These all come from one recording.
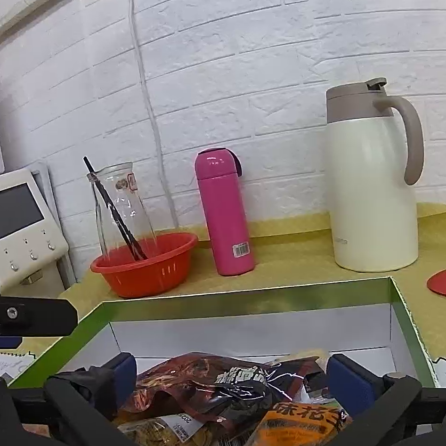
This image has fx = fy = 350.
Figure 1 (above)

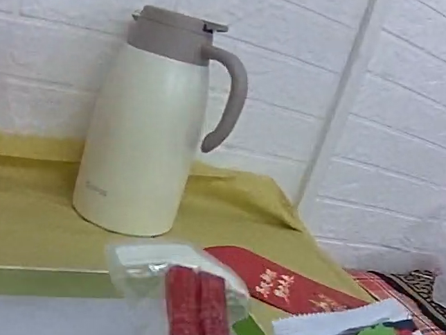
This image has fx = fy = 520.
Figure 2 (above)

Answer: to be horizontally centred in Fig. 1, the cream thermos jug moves left.
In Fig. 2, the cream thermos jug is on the left.
